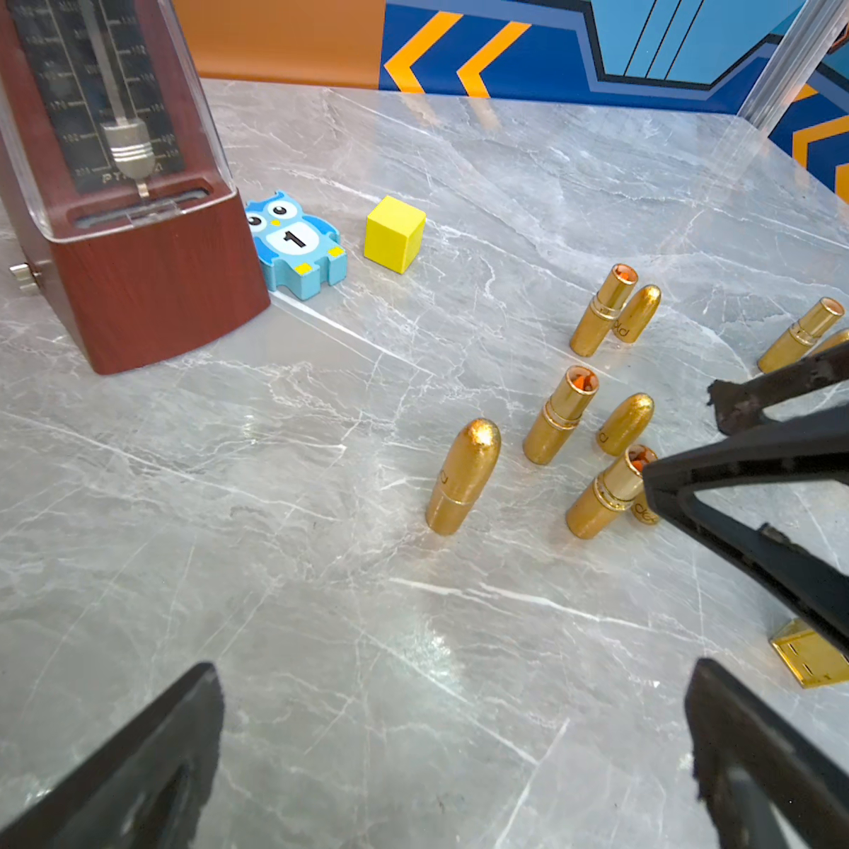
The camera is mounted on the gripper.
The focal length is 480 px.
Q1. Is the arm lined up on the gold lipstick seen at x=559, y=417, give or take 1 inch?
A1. no

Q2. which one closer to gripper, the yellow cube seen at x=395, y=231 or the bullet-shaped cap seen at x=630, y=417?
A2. the bullet-shaped cap

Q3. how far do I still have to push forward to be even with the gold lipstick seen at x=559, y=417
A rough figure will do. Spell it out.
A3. six inches

